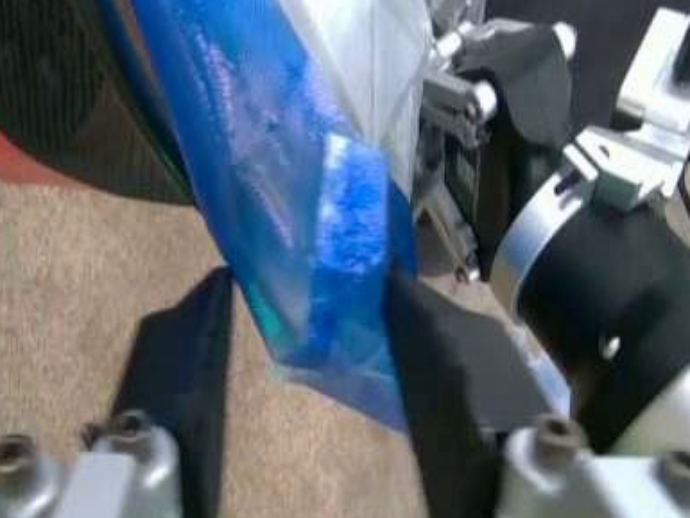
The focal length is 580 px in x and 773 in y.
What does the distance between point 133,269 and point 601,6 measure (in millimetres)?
530

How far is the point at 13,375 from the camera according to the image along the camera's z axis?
0.424 metres

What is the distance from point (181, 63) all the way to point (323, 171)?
0.036 m

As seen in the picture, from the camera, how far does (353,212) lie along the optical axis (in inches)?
5.33

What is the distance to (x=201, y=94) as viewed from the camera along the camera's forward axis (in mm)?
129

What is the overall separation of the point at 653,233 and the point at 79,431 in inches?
16.17

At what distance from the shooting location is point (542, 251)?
248 mm

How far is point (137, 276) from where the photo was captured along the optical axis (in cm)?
53.5

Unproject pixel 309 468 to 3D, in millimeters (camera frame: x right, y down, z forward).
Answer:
(-39, 168, 614)

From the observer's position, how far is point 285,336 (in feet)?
0.457

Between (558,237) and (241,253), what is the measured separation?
0.499ft

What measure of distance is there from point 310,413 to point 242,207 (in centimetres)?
52.7

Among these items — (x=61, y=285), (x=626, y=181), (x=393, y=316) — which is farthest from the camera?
(x=61, y=285)

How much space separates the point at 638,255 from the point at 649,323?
22 mm

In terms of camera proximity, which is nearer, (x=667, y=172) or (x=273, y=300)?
(x=273, y=300)

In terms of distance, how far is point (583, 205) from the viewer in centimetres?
24.5

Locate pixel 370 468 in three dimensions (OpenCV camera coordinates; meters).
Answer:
(0.028, 0.184, 0.679)

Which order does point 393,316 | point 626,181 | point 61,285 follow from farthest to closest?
point 61,285
point 626,181
point 393,316

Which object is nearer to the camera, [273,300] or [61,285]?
[273,300]

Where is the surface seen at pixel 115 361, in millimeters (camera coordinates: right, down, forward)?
(-204, 68, 493)

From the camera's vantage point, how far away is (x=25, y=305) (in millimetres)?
447

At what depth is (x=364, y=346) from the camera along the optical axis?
0.475 ft
